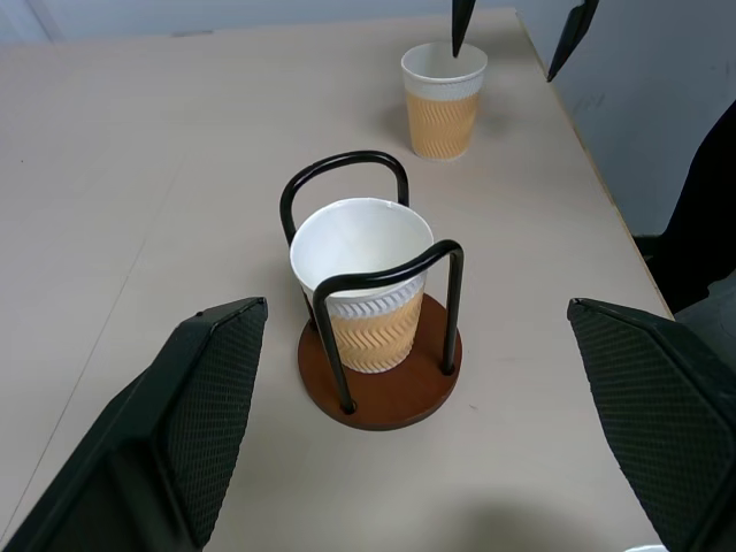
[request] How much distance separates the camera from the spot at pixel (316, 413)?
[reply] About 27.2cm.
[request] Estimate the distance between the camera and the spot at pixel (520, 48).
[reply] About 53.6cm.
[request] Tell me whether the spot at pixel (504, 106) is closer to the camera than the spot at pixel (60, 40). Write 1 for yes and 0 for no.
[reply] 1
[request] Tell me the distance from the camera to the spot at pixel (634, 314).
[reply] About 8.3cm.
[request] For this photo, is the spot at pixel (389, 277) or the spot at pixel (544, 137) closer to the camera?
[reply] The spot at pixel (389, 277).
